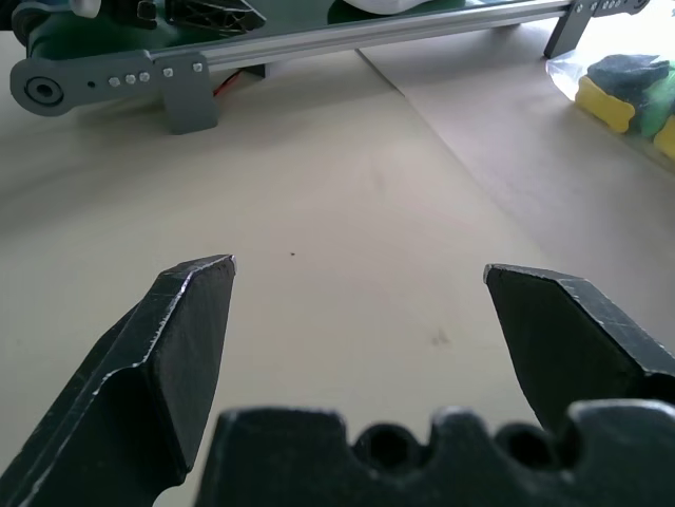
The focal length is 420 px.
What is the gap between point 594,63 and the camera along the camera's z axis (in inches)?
16.23

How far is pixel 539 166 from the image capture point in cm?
37.2

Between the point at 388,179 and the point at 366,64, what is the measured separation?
0.615 feet

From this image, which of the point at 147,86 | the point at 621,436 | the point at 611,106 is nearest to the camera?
the point at 621,436

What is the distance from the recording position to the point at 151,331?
0.206ft

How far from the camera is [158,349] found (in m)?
0.06

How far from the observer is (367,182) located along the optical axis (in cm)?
34.2

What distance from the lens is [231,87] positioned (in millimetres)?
412

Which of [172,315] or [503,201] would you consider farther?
[503,201]

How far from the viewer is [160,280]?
75mm

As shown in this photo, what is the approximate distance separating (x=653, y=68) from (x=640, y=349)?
1.460 feet

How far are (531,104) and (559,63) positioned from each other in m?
0.05

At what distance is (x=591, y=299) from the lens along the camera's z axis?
0.234 ft

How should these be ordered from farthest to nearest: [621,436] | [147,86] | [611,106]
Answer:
[611,106] > [147,86] > [621,436]

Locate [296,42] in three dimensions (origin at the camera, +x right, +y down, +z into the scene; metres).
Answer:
(-0.030, -0.173, 0.345)

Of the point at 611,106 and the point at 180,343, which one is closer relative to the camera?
the point at 180,343

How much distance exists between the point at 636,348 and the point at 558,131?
0.41m

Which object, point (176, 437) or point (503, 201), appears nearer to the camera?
point (176, 437)

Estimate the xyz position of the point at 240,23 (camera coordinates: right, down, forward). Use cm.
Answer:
(-7.3, -17.9, 32.7)

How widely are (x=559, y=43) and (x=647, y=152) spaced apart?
182 mm

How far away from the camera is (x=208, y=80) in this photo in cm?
33.5

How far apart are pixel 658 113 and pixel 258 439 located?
479 mm

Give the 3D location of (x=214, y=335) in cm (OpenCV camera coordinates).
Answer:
(-2.5, 1.8, 8.7)
